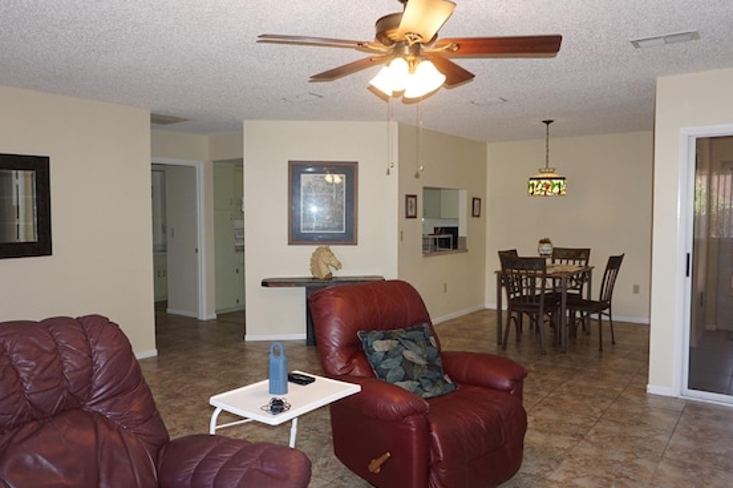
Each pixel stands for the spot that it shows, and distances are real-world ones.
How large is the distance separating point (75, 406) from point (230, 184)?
6.21 meters

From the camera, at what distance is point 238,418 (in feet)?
12.7

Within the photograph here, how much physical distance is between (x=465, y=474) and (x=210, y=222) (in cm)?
565

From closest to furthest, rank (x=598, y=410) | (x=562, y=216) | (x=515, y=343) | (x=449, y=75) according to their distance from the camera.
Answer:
(x=449, y=75), (x=598, y=410), (x=515, y=343), (x=562, y=216)

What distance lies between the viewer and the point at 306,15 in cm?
299

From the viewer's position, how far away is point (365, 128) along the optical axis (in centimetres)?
625

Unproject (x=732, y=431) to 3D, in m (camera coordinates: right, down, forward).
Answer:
(2.33, 1.19, 3.65)

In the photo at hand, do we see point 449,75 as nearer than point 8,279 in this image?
Yes

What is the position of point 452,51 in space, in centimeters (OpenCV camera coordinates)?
(37, -83, 250)

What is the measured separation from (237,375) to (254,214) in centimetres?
192

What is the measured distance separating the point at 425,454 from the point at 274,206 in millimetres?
4111

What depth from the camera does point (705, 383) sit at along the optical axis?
4.33 meters

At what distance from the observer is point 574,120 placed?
6.27 m

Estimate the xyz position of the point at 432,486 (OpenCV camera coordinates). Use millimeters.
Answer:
(294, 1082, 2561)

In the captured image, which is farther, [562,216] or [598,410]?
[562,216]

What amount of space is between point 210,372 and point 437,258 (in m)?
3.28

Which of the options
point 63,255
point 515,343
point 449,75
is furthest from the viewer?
point 515,343

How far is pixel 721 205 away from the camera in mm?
4197

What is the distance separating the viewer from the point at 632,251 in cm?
730

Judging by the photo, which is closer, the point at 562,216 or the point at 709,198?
the point at 709,198

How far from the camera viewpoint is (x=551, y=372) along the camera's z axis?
499cm

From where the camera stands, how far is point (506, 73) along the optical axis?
4185 mm

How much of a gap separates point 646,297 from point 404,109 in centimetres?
404
